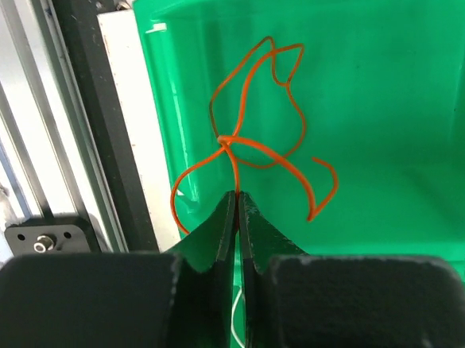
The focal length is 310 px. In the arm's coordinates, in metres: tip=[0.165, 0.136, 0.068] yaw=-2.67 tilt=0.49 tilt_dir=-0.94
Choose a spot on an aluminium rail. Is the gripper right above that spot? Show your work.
Aluminium rail: pixel (32, 125)
Going straight down, the gripper lands at: (246, 152)
Error right in the picture ≈ -0.150 m
Error up in the picture ≈ 0.015 m
Picture right, in the arm's axes = (cos(yaw), sin(yaw)) = (cos(-2.67), sin(-2.67)) = (-0.891, -0.454)
Picture up, in the arm's axes = (-sin(yaw), cos(yaw)) = (0.454, -0.891)
Move = error right * picture right + error up * picture up = -0.150 * (-0.891, -0.454) + 0.015 * (0.454, -0.891) = (0.140, 0.055) m
New position = tip + move = (0.165, 0.136) + (0.140, 0.055) = (0.305, 0.191) m
Length of the move = sqrt(0.140^2 + 0.055^2) = 0.150 m
Lined up (within 0.02 m)? 0.150 >= 0.02, so no
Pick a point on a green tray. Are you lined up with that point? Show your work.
Green tray: pixel (397, 78)
Going straight down, the gripper lands at: (246, 152)
Error right in the picture ≈ 0.086 m
Error up in the picture ≈ 0.049 m
Picture right, in the arm's axes = (cos(yaw), sin(yaw)) = (cos(-2.67), sin(-2.67)) = (-0.891, -0.454)
Picture up, in the arm's axes = (-sin(yaw), cos(yaw)) = (0.454, -0.891)
Move = error right * picture right + error up * picture up = 0.086 * (-0.891, -0.454) + 0.049 * (0.454, -0.891) = (-0.054, -0.083) m
New position = tip + move = (0.165, 0.136) + (-0.054, -0.083) = (0.111, 0.053) m
Length of the move = sqrt((-0.054)^2 + (-0.083)^2) = 0.099 m
Lined up (within 0.02 m)? 0.099 >= 0.02, so no
